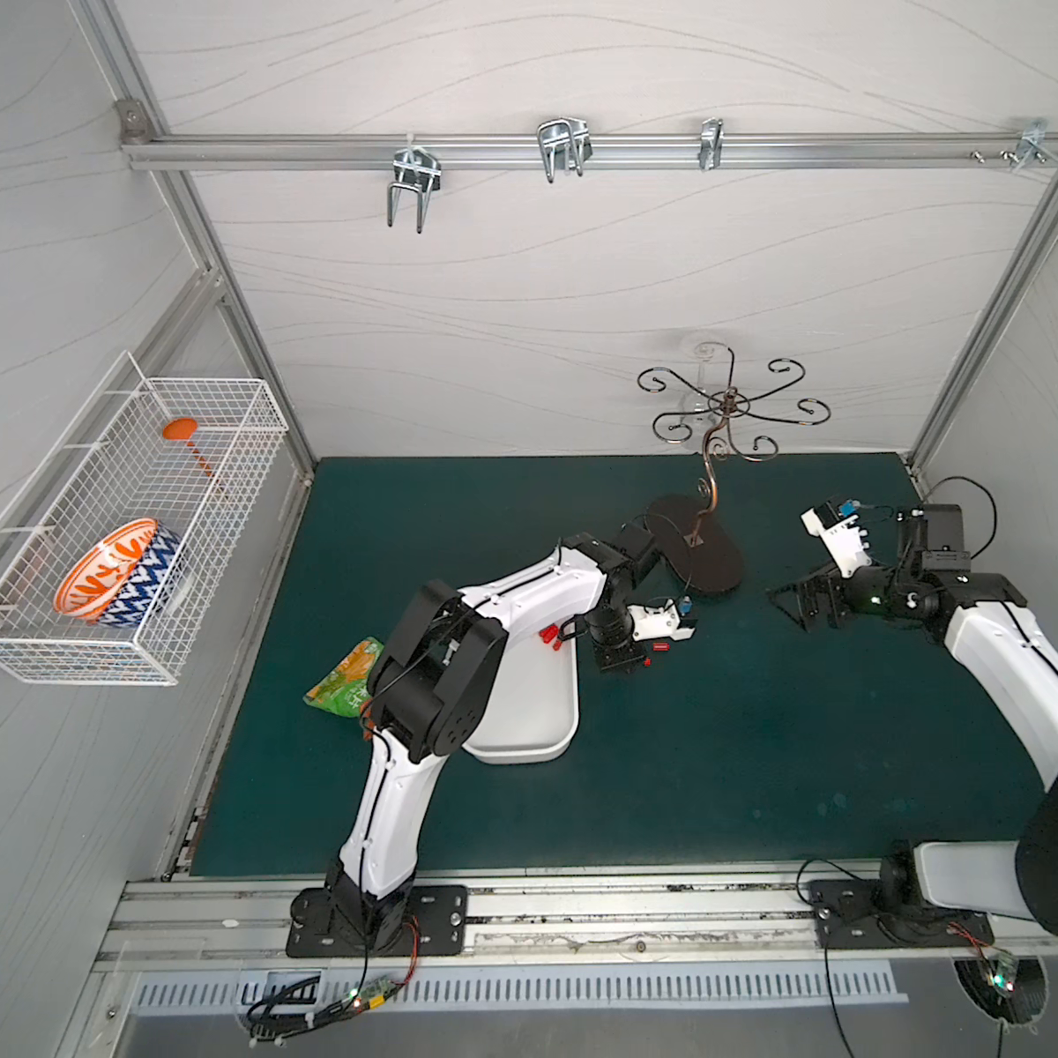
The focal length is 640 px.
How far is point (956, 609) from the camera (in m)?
0.591
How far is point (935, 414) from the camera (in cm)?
117.3
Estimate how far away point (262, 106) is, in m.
0.801
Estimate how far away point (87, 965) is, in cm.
72.3
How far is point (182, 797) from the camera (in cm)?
88.7
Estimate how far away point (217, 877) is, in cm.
80.2
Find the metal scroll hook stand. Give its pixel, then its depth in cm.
(688, 531), 108.6 cm
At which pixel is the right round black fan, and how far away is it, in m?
(1017, 1004), 0.726 m
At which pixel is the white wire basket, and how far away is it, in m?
(105, 562), 0.661 m
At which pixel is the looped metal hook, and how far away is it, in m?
(567, 143), 0.779 m
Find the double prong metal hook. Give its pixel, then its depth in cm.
(417, 168), 79.4 cm
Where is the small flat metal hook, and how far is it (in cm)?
(711, 150), 79.5 cm
